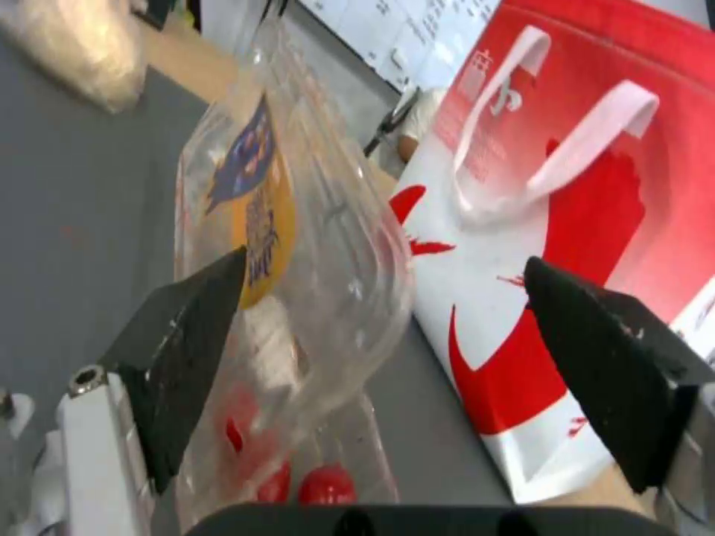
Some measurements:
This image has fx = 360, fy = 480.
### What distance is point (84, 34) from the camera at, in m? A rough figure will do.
Point (84, 34) sits about 0.25 m away.

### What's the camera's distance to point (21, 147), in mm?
203 mm or so.

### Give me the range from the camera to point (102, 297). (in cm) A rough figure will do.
Maybe 18 cm.

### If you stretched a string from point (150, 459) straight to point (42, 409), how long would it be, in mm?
The distance is about 98 mm.

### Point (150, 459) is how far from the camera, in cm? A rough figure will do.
7 cm.

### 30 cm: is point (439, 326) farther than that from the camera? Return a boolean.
true

